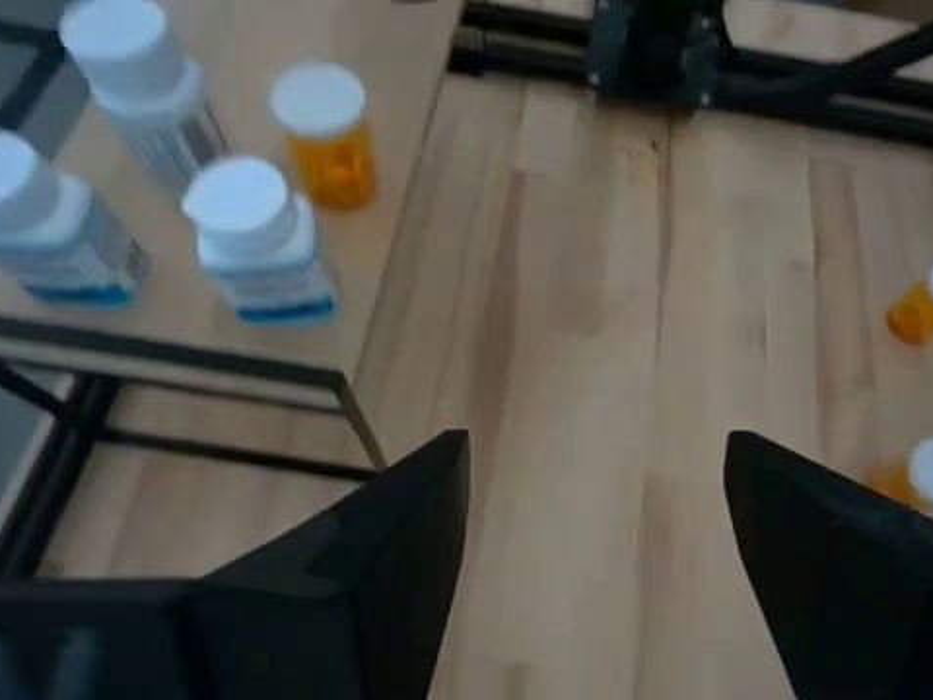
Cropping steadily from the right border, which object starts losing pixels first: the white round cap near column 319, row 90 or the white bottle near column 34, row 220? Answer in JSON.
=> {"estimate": "the white round cap"}
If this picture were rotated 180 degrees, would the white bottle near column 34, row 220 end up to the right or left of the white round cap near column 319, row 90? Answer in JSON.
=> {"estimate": "right"}
